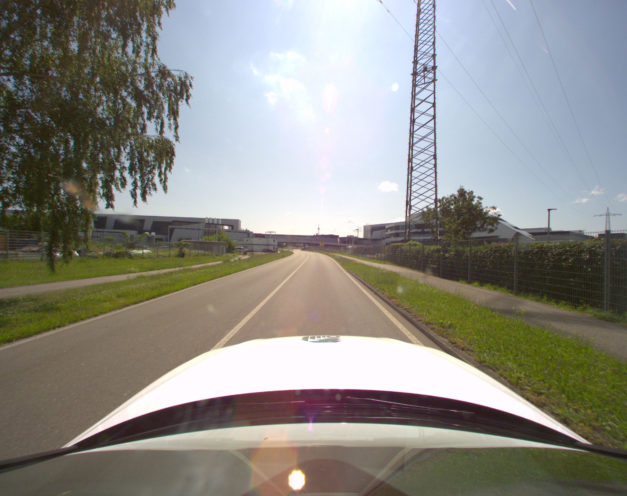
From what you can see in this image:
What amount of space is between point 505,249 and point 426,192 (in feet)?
69.3

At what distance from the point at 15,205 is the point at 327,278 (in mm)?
11113

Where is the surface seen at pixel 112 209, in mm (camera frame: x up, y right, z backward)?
(1331, -7455, -8504)

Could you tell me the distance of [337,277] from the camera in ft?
40.5

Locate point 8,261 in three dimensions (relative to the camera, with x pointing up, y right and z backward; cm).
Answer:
(-102, -2206, -1670)

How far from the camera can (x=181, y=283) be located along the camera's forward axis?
9.44m

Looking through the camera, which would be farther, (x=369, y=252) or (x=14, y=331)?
(x=369, y=252)

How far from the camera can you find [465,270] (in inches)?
455

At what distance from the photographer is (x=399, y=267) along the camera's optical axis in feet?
60.6

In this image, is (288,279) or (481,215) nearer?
(288,279)

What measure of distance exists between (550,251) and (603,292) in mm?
1717

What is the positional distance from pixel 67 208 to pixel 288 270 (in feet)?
36.1

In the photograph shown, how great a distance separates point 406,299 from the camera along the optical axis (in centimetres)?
627

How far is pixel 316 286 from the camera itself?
362 inches

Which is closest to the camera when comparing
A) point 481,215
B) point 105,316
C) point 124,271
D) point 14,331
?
point 14,331

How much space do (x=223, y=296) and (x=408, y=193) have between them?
89.5ft

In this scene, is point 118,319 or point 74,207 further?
point 74,207

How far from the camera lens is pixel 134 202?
892 centimetres

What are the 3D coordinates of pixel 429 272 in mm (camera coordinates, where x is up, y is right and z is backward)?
(-1691, 7493, -15709)

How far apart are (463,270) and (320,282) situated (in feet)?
23.5

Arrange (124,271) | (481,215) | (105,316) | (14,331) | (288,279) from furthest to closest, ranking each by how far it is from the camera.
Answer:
(124,271), (481,215), (288,279), (105,316), (14,331)

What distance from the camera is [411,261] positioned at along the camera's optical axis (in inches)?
690

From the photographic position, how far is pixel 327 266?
65.4 ft
